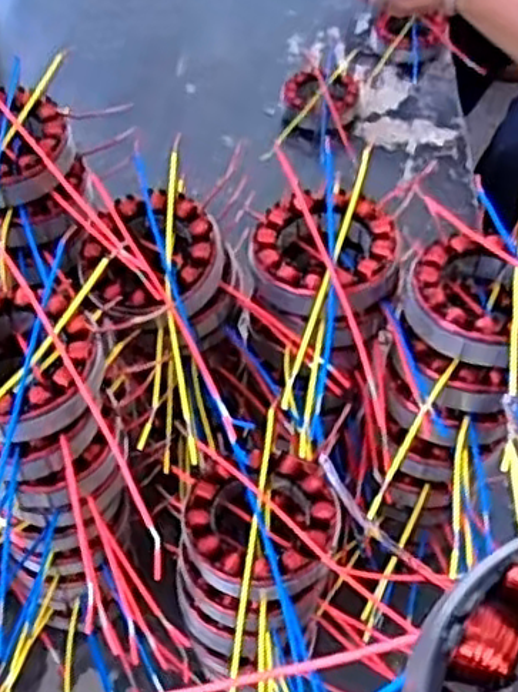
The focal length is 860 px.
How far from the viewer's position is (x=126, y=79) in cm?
108.1

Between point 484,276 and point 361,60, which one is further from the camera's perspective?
point 361,60

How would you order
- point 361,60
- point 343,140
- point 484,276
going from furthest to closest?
point 361,60 → point 343,140 → point 484,276

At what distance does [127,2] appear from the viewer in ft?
3.892

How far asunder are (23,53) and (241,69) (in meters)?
0.301

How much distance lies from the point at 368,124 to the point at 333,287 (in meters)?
0.541

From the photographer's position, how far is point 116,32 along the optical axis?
3.689 ft

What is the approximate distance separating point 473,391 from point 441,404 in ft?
0.067

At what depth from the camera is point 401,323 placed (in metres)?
0.512

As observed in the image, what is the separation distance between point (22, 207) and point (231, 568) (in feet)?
0.823

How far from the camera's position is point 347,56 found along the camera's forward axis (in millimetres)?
1076

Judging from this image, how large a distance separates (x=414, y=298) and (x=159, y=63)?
704 millimetres

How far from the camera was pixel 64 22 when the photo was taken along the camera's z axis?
3.830ft

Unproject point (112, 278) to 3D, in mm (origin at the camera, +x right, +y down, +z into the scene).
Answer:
(-89, -40, 519)

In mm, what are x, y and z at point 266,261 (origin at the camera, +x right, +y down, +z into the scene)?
(3, -49, 524)

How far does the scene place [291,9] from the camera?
115.4cm

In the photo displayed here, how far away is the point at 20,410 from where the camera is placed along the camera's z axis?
415 millimetres

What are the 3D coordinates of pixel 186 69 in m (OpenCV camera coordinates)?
(-0.091, -0.334, 1.079)

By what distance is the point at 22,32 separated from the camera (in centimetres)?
117.9

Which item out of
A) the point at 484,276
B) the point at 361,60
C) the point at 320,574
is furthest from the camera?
the point at 361,60

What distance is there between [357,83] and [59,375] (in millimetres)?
710

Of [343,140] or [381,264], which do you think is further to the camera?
[343,140]

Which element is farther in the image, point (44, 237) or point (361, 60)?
point (361, 60)
